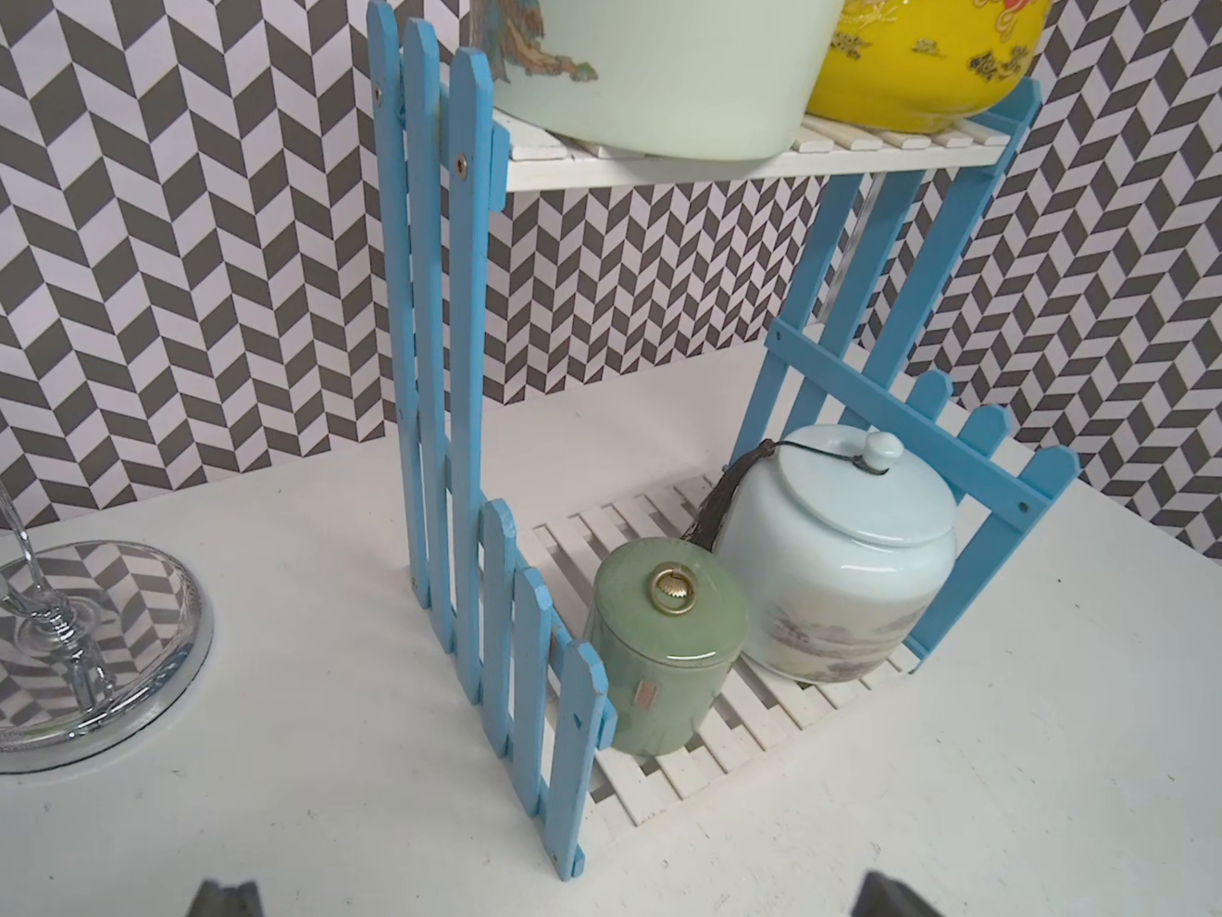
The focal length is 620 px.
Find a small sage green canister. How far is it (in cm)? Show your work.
Pixel: (668, 610)
Edge pixels: (644, 754), (682, 541)
Size in the image = sqrt((682 - 644)^2 + (754 - 541)^2) = 216 px
Physical size ≈ 11.4 cm
Distance from the camera = focal length * physical size / size in the image = 620 * 11.4 / 216 = 32.7 cm
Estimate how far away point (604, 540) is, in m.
0.478
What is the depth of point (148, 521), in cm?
45.1
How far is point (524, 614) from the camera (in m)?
0.245
